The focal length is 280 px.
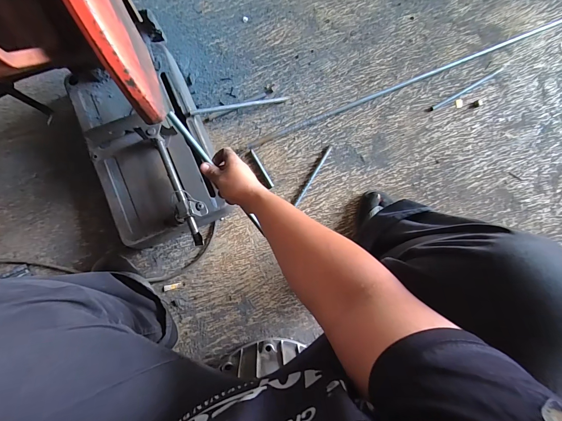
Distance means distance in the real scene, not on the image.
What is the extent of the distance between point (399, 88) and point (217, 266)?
67.7 centimetres

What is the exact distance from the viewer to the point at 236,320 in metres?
0.66

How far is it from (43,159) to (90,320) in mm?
566

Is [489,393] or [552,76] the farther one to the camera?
[552,76]

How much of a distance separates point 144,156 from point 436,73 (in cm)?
79.6

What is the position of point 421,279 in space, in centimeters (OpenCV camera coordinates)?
(15.3, 7.6, 30.3)

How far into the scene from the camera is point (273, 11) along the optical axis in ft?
2.56

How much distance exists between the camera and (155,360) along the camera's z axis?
343mm

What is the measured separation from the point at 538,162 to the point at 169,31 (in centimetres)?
106.4

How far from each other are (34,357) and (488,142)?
984 mm

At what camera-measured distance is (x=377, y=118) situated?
75.0 centimetres

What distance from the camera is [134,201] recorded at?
626 millimetres

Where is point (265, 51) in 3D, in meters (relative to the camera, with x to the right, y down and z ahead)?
(-0.043, -0.433, 0.761)

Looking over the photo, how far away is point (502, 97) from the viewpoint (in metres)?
0.78

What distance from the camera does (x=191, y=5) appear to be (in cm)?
77.2

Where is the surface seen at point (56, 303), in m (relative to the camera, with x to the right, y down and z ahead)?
(-0.237, 0.099, 0.295)

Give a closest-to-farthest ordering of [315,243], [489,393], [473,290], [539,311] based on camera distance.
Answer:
[489,393], [539,311], [473,290], [315,243]

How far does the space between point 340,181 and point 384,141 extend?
163mm

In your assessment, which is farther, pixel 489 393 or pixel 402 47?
pixel 402 47

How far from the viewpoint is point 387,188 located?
725 millimetres

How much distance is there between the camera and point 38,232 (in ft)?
2.17

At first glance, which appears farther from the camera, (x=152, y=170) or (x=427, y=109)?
(x=427, y=109)

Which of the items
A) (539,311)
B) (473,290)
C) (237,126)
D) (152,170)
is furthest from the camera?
(237,126)
